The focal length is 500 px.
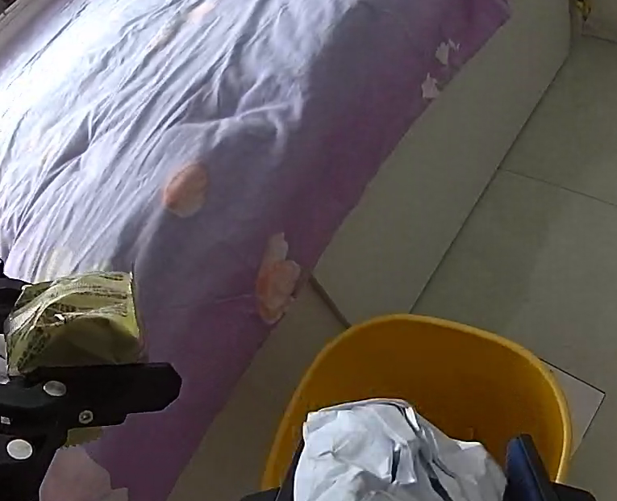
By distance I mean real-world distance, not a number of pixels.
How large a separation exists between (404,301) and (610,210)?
15.78 inches

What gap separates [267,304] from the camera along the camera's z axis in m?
0.425

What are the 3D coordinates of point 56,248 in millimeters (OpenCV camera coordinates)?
(-255, -11, 454)

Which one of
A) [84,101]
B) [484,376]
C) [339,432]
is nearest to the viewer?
[339,432]

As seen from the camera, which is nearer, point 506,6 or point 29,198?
point 506,6

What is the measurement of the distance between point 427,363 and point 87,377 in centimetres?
33.3

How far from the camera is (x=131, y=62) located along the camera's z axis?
0.728 metres

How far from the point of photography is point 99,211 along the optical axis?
443 millimetres

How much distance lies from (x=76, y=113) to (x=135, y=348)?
74.3 cm

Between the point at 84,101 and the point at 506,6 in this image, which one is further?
the point at 84,101

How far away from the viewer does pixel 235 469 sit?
0.574 m

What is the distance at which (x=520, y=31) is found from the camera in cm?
77.9

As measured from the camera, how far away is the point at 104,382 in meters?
0.137

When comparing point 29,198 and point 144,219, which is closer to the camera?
point 144,219

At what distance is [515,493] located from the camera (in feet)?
0.279

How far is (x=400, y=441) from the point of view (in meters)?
0.085

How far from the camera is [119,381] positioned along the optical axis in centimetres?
14.1

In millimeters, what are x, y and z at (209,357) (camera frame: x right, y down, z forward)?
(-83, 85, 396)

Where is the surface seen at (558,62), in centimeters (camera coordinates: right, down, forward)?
(53.2, -44.6, 96.2)

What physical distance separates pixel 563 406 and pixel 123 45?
892mm

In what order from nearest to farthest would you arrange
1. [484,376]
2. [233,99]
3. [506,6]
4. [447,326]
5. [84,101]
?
[447,326]
[484,376]
[233,99]
[506,6]
[84,101]

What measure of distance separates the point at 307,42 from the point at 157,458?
0.397m

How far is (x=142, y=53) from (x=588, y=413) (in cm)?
81.3
